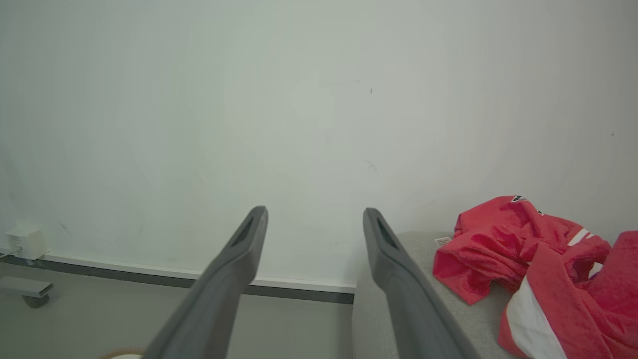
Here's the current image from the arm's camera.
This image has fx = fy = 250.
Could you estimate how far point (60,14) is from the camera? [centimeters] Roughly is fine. Around 49cm.
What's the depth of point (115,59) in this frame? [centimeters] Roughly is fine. Around 52cm.
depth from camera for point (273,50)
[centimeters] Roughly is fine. Around 49cm.
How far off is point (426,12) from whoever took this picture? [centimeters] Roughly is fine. Around 45cm.
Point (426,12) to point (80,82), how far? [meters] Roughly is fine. Around 0.78m.
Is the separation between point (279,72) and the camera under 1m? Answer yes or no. Yes.
